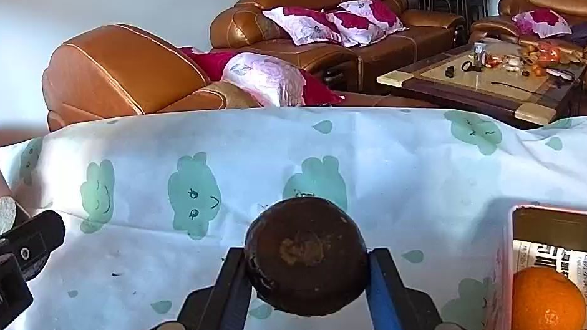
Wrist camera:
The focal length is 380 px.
farther object (the dark brown round fruit | the coffee table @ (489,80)) ... coffee table
estimated width of the dark brown round fruit (cm) ... 3.5
3D distance between the dark brown round fruit @ (306,264) and the coffee table (cm) ... 169.5
